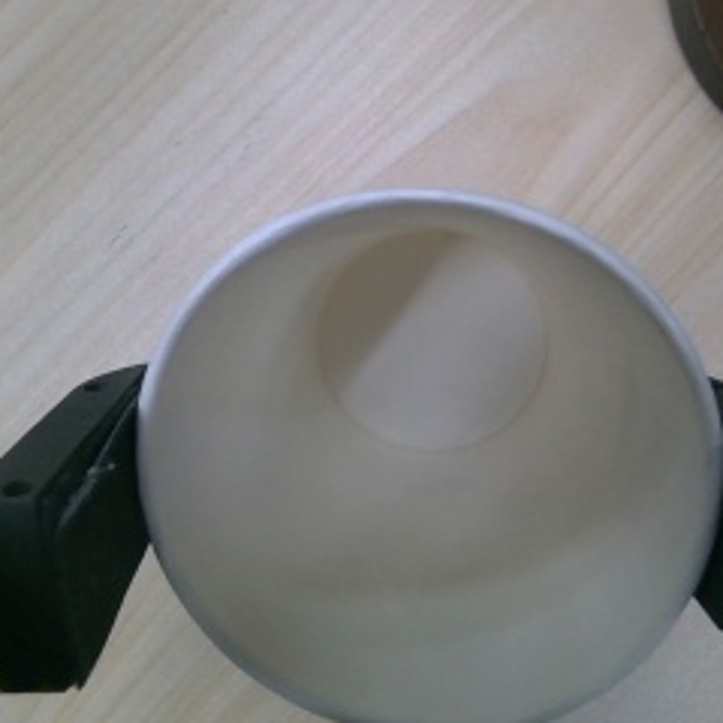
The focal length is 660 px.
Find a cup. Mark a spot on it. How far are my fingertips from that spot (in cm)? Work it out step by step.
Where the fingertips would meet: pixel (387, 405), depth ≈ 11.4 cm
Cup: pixel (432, 447), depth ≈ 13.3 cm
Forward = object depth − fingertip depth = 13.3 − 11.4 = 1.9 cm
Right of the fingertips ≈ 1.1 cm
Down from the fingertips ≈ 1.0 cm
Distance = √(forward² + right² + down²) = √(1.9² + 1.1² + 1.0²) = 2.4 cm
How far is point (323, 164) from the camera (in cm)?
16.4
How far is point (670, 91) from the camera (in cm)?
16.0
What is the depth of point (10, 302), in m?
0.168
